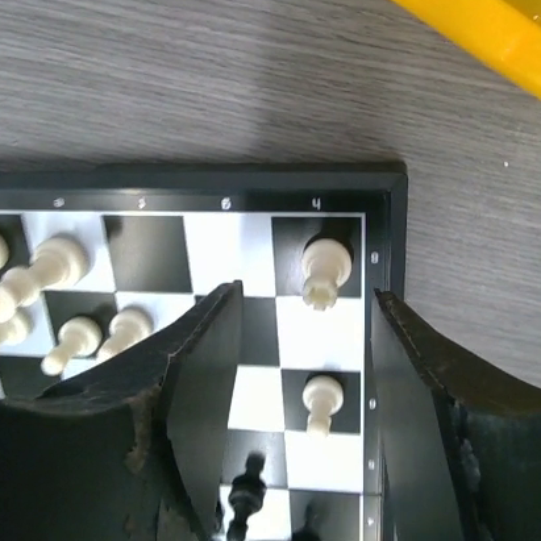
the white pawn near x=79, y=336 forward offset from the gripper tips along the approach axis:
0.6 inches
the white pawn near x=79, y=336 left/right of gripper:
left
the board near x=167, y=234 side relative to gripper (left/right):
left
forward distance from the fingertips along the approach axis to the board:
1.5 inches
